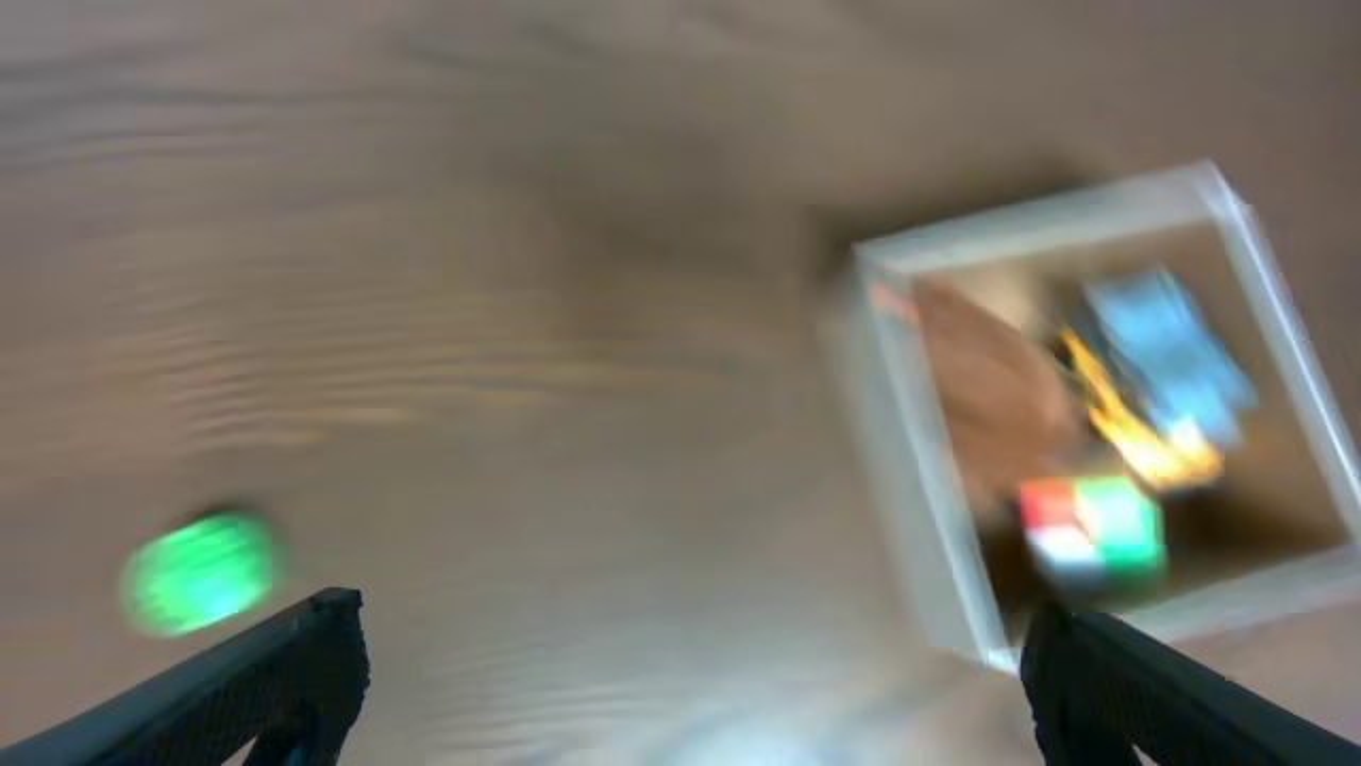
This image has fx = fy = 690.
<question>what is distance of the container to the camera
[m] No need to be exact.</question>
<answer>0.34 m</answer>
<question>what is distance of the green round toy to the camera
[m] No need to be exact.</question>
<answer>0.35 m</answer>
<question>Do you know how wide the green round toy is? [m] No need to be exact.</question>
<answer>0.05 m</answer>
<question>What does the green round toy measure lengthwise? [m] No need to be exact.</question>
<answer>0.08 m</answer>
